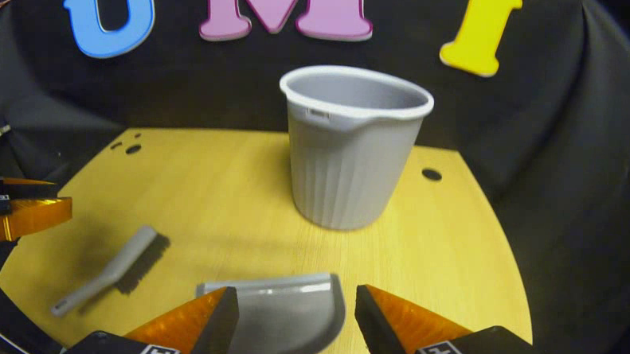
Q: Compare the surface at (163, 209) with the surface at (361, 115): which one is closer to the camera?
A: The surface at (361, 115).
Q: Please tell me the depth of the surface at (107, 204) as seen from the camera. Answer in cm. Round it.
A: 42 cm.
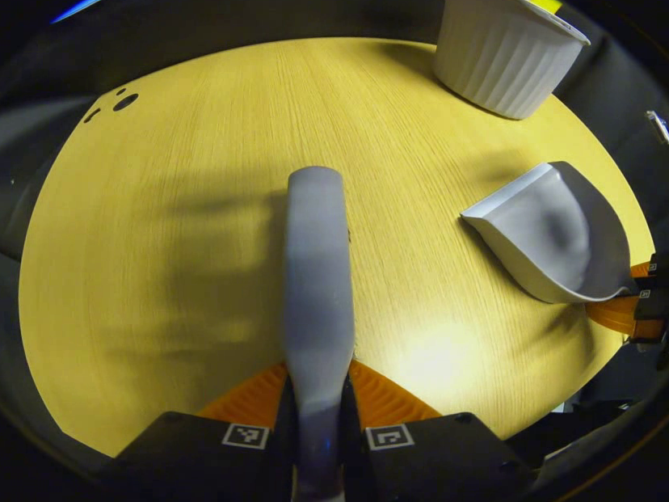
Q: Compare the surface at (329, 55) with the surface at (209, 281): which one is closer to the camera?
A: The surface at (209, 281).
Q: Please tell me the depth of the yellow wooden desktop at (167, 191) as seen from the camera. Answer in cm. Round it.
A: 19 cm.
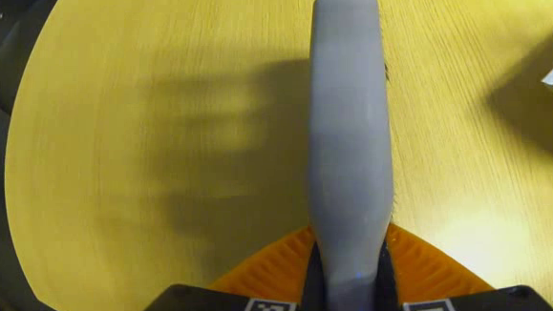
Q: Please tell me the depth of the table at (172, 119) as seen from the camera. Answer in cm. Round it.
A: 24 cm.
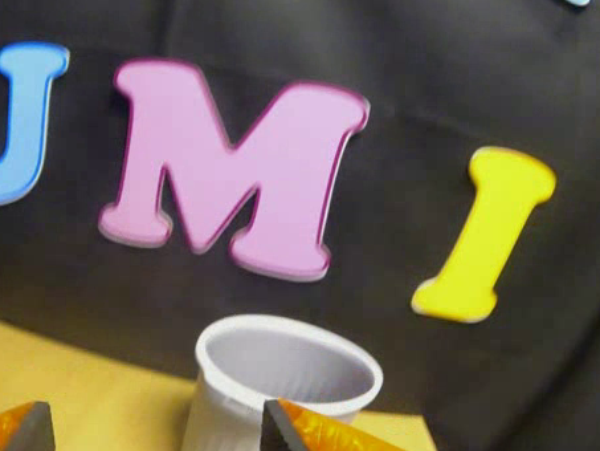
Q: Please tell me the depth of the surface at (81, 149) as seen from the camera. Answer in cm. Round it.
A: 60 cm.
